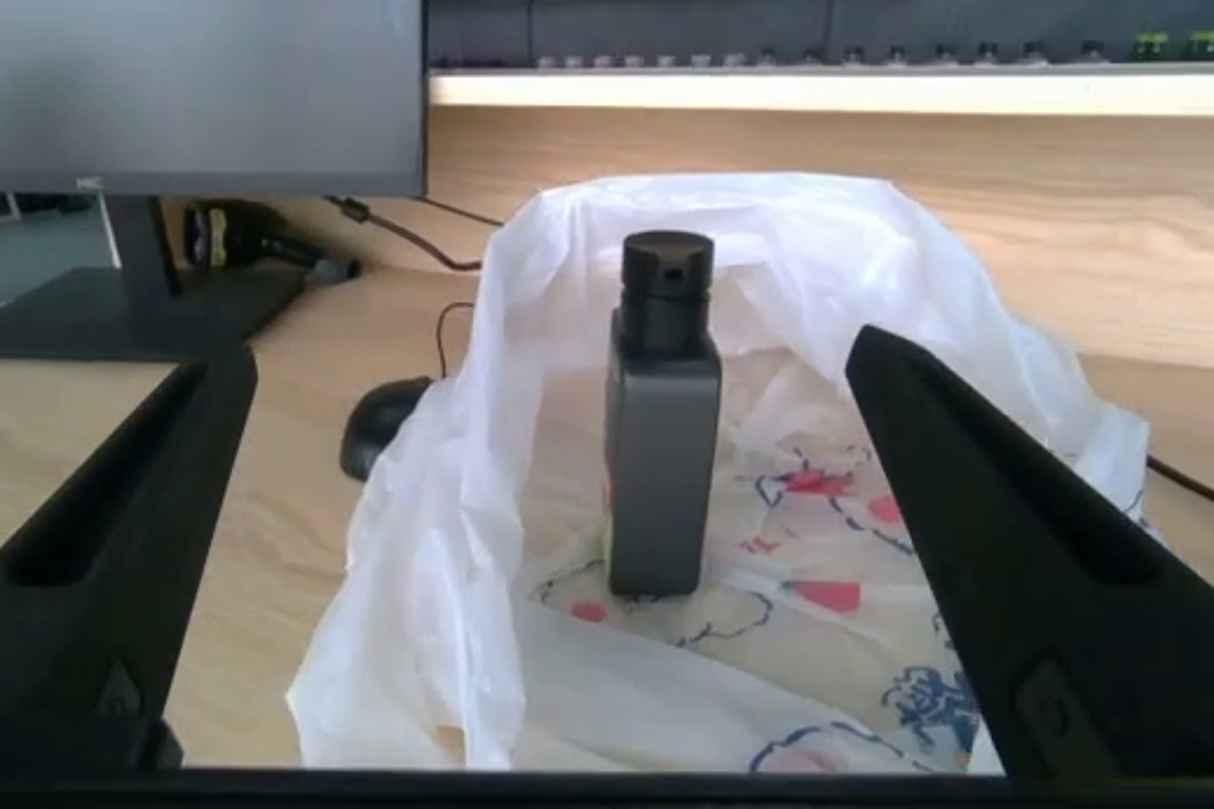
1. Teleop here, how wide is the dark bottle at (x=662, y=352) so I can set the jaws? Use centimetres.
approx. 3.8 centimetres
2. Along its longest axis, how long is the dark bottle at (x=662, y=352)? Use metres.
approx. 0.143 metres
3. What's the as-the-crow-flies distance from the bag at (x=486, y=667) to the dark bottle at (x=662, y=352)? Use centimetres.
approx. 12.2 centimetres
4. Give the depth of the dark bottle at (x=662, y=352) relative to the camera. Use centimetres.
approx. 27.4 centimetres
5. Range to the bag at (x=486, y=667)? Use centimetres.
approx. 22.7 centimetres
